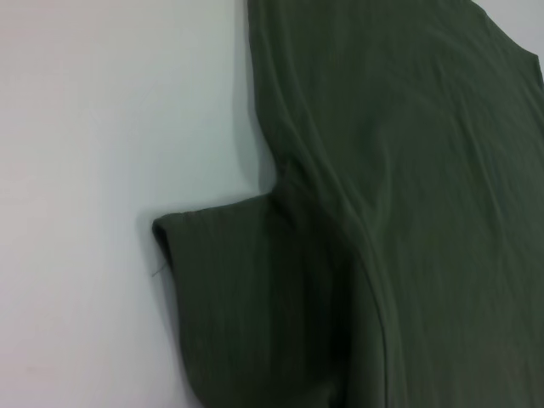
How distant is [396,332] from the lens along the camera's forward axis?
272 mm

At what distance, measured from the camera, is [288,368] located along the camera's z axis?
226mm

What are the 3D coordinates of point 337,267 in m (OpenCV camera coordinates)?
(0.036, 0.031, 0.260)

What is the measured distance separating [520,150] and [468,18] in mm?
189

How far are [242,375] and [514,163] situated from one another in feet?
1.315

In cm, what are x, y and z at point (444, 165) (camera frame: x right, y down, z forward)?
(13.9, -3.2, 40.6)

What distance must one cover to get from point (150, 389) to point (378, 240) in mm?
165

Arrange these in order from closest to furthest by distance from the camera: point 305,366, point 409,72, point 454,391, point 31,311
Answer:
point 31,311
point 305,366
point 454,391
point 409,72

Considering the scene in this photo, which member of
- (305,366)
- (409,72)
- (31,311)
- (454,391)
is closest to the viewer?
(31,311)

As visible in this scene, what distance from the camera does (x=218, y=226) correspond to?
234 mm

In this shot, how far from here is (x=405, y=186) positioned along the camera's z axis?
0.352m

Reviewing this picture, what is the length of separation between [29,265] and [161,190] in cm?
6.5

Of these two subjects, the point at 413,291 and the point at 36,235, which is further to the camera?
the point at 413,291

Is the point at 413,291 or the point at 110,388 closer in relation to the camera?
the point at 110,388

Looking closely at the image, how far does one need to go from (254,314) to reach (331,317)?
1.75 inches

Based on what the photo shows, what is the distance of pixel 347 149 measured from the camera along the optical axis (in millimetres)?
323

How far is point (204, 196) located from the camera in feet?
0.777

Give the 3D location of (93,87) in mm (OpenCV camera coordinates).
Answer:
(-74, -51, 223)

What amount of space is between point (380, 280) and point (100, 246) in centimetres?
14.6

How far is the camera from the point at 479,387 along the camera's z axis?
0.306m

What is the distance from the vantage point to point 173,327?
0.652 ft

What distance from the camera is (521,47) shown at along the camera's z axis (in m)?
0.719
